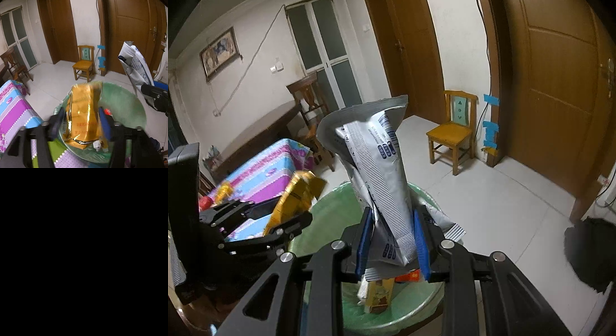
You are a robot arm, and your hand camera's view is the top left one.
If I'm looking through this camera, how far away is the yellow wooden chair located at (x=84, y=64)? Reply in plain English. Maybe 135 cm.
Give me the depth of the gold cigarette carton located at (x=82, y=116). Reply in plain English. I'd say 9 cm.
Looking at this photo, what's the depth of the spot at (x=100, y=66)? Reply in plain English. It's about 142 cm away.
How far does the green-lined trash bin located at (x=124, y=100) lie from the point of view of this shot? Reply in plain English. 23 cm, roughly.
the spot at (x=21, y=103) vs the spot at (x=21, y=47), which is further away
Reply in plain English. The spot at (x=21, y=47) sits farther back.
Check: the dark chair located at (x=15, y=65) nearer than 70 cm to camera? No.
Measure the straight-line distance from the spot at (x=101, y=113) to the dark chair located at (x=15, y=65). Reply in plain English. They're about 247 cm apart.
